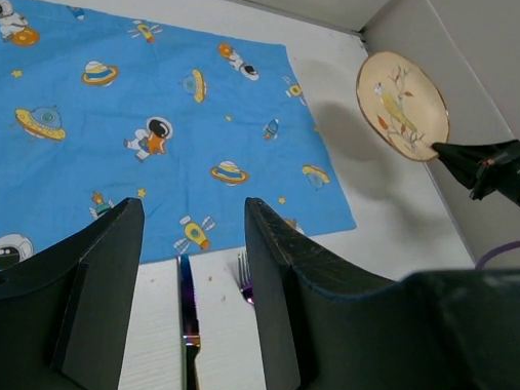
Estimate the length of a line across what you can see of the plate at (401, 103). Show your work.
Physical span ≈ 18.2 cm
Edges: (364, 63), (436, 142)
Span in pixels = √((436 − 364)² + (142 − 63)²) = 107 px
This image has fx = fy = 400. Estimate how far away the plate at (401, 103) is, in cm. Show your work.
Depth = focal length × physical span ÷ span in pixels = 400 × 18.2 ÷ 107 = 68.0 cm
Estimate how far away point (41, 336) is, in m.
0.061
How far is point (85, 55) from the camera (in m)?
0.516
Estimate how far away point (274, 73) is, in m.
0.708
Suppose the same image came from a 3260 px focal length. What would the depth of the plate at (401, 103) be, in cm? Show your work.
Depth = focal length × physical span ÷ span in pixels = 3260 × 18.2 ÷ 107 = 554.5 cm
